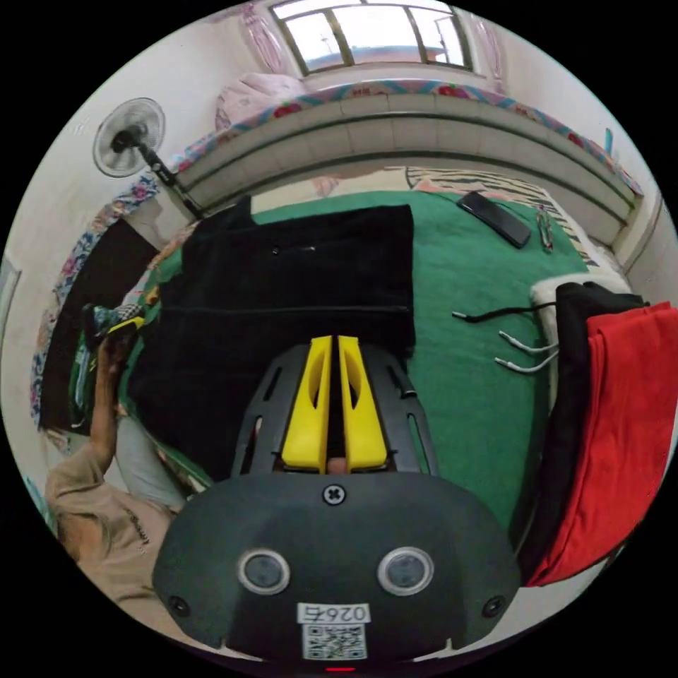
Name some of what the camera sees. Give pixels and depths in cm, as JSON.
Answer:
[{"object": "black jacket", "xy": [296, 282], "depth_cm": 42.0}, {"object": "phone", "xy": [494, 219], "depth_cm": 36.8}]

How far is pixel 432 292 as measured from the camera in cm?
35.6

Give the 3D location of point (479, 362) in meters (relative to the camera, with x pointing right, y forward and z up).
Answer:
(0.237, 0.289, -0.031)

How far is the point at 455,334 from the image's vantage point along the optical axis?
317 millimetres

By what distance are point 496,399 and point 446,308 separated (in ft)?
0.60

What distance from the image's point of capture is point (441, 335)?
12.74 inches

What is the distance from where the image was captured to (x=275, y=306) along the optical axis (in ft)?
1.35

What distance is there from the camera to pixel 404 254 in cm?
37.8

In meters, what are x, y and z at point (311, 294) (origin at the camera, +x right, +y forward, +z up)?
(-0.061, 0.399, 0.102)

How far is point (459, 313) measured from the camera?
1.072 feet

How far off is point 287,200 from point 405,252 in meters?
0.61

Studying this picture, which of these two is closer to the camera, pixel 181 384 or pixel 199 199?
pixel 181 384

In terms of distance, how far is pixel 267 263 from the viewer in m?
0.46

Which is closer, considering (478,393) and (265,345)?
(478,393)

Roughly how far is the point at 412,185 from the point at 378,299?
51.8cm

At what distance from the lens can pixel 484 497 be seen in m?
0.21

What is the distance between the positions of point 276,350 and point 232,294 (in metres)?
0.22
